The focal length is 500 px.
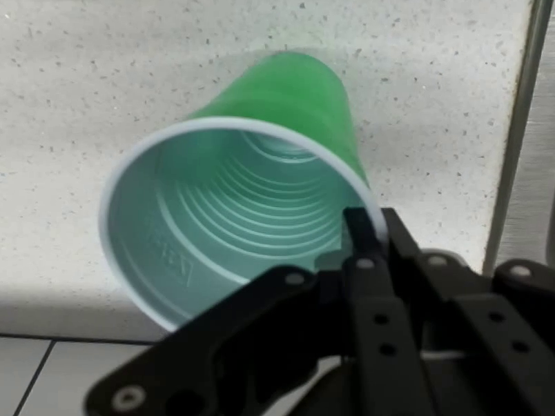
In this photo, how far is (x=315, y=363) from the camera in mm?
125

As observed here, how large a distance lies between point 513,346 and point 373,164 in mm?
213

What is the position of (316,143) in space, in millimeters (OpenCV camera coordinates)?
(10, -17, 134)

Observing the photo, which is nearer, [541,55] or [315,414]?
[315,414]

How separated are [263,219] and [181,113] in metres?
0.102

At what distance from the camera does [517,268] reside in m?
0.119

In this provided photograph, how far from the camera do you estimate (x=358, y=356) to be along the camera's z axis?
0.086 metres

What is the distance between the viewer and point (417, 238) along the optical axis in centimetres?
33.5

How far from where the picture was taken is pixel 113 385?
0.087 m

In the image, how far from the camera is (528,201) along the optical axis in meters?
0.296

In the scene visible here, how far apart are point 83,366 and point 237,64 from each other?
1.195 feet

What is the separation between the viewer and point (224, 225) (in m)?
0.213

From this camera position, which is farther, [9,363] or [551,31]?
[9,363]

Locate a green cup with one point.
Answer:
[289,92]

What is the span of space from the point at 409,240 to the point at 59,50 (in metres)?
0.222

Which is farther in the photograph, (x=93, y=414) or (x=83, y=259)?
(x=83, y=259)

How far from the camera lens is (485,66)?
24.3cm

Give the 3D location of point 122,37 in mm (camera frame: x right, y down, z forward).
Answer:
(-81, -89, 260)
